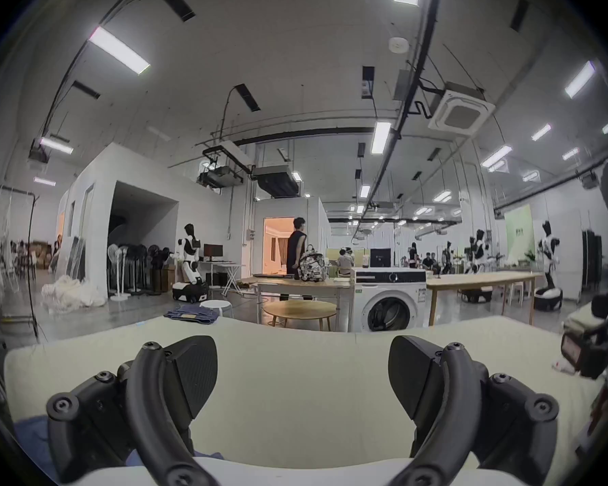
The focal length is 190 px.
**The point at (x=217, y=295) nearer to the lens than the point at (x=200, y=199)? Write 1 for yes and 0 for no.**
1

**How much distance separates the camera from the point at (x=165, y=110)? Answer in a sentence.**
I'd estimate 4.00 meters.

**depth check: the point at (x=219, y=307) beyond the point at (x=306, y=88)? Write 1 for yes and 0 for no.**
0

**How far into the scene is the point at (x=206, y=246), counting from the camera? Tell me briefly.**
Roughly 4.98 meters from the viewpoint.

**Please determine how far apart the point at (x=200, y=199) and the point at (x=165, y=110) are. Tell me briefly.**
Somewhere around 3.23 meters.

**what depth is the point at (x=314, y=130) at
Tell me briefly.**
About 3.88 meters from the camera.

